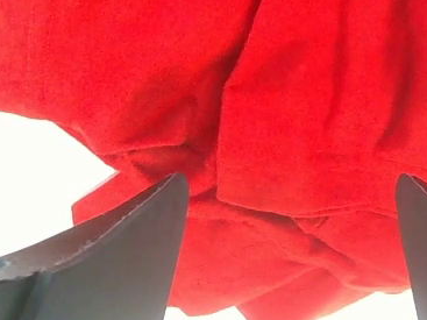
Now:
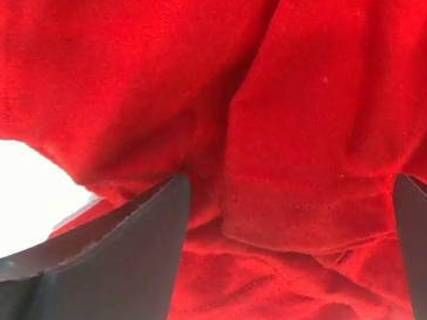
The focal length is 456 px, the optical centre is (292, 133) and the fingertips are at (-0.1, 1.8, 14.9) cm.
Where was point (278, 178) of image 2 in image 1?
[264, 152]
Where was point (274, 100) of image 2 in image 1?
[256, 84]
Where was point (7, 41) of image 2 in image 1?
[44, 38]
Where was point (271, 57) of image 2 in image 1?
[256, 49]
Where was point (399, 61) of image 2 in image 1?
[363, 54]
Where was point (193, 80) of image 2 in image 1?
[192, 68]
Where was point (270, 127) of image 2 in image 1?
[257, 108]
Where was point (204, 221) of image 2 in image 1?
[202, 190]
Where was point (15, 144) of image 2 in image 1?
[47, 123]
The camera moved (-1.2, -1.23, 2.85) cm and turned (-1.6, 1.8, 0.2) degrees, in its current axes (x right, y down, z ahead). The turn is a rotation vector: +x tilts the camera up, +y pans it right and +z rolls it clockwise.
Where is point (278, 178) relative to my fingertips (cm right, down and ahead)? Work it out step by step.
Match in image 1: (264, 152)
Lens distortion: small
Without the rotation = (264, 152) rotated by (1.6, -1.8, -0.2) degrees = (250, 139)
Shift in y = 139 - 178 = -39 px
Pixels from centre = 139 - 133 = 6 px
Depth = (focal length × move down - pixels from centre × move ahead) / shift = (456 × (-1.23) - 6 × 2.85) / (-39) = (-560.88 - 17.1) / (-39) = -577.98 / (-39) = 14.8 cm
Right of the camera = (x - centre x) × depth / focal length = (278 - 292) × 14.8 / 456 = -0.5 cm
Down from the camera = (y - centre y) × depth / focal length = (178 - 133) × 14.8 / 456 = 1.5 cm
From the fingertips = (right, down, depth) - fingertips = (-0.5, 1.5, 14.8) - (-0.1, 1.8, 14.9) = (-0.4, -0.3, -0.1) cm
Would closing now pinch that exact spot? yes
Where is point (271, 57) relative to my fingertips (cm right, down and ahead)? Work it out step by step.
Match in image 1: (256, 49)
Lens distortion: small
Without the rotation = (256, 49) rotated by (1.6, -1.8, -0.2) degrees = (241, 36)
Shift in x = 241 - 271 = -30 px
Pixels from centre = 241 - 292 = -51 px
Depth = (focal length × move right - pixels from centre × move ahead) / shift = (456 × (-1.2) - (-51) × 2.85) / (-30) = (-547.2 - (-145.35)) / (-30) = -401.85 / (-30) = 13.4 cm
Right of the camera = (x - centre x) × depth / focal length = (271 - 292) × 13.4 / 456 = -0.6 cm
Down from the camera = (y - centre y) × depth / focal length = (57 - 133) × 13.4 / 456 = -2.2 cm
From the fingertips = (right, down, depth) - fingertips = (-0.6, -2.2, 13.4) - (-0.1, 1.8, 14.9) = (-0.5, -4.0, -1.5) cm
Would closing now pinch that exact spot? no
